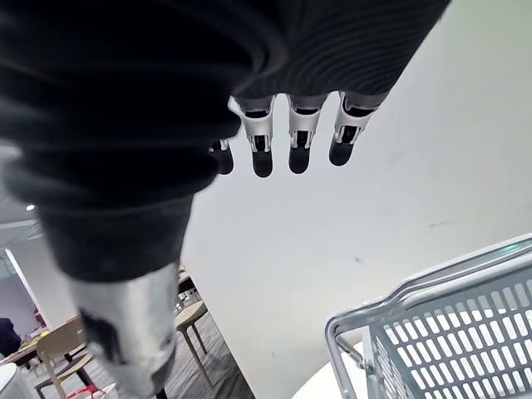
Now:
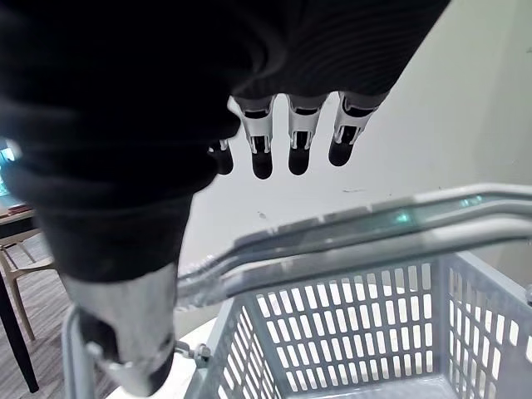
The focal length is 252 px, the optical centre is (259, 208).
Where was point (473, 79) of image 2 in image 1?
[507, 98]
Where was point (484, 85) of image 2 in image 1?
[519, 100]
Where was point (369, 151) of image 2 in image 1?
[430, 177]
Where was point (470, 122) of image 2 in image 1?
[519, 132]
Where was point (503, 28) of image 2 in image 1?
[520, 52]
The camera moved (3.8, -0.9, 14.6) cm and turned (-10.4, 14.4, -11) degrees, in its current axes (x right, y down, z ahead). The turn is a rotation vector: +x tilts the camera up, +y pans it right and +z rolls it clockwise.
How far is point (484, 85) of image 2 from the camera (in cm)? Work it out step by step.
Match in image 1: (519, 100)
Lens distortion: too large to triangulate
Depth by eye ~ 44.9 cm
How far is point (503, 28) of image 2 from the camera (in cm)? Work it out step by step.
Match in image 1: (520, 52)
Lens distortion: too large to triangulate
Depth by eye ~ 42.7 cm
